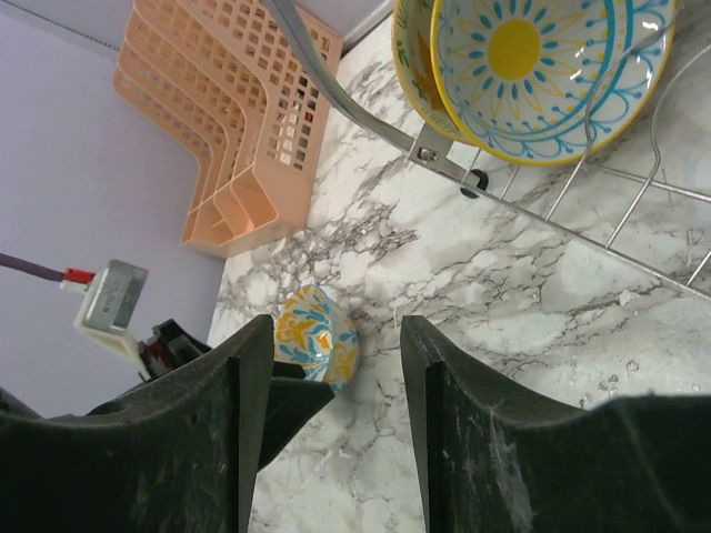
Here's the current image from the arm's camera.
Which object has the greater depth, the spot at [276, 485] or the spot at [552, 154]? The spot at [276, 485].
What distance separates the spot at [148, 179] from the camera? About 0.813 m.
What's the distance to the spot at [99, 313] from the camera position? About 0.253 m.
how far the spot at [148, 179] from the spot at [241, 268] About 0.257 m.
